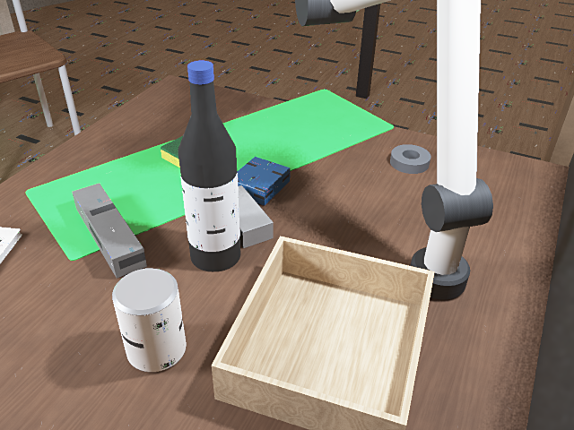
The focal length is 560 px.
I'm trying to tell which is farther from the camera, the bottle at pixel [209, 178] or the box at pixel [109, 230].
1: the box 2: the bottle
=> 1: the box
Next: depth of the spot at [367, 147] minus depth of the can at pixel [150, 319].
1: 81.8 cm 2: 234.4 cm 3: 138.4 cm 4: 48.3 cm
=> 4: 48.3 cm
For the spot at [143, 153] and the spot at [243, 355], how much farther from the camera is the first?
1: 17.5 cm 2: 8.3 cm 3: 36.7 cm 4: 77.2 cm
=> 3: 36.7 cm
